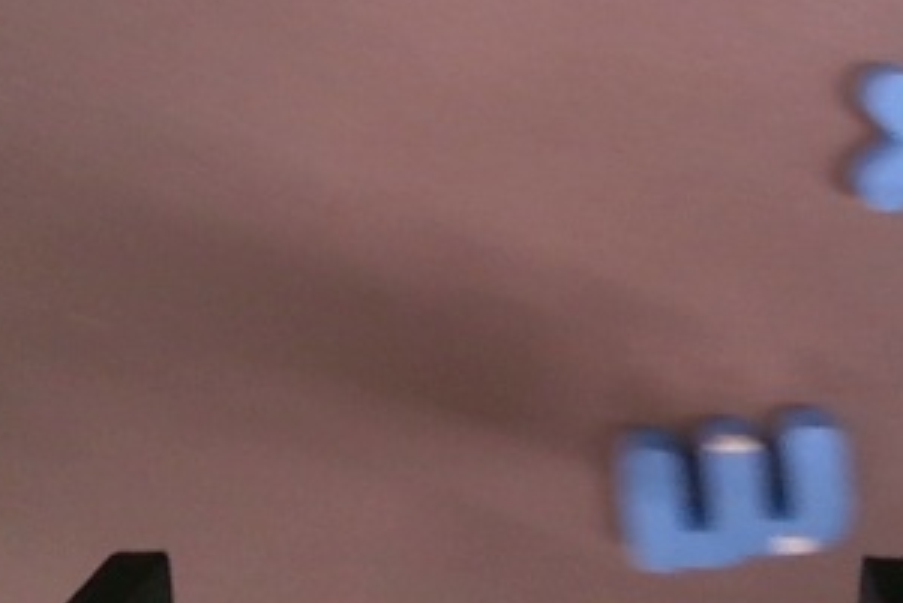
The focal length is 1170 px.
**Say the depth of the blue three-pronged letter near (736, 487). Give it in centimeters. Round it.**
About 19 centimeters.

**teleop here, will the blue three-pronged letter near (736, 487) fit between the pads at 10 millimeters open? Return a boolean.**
False

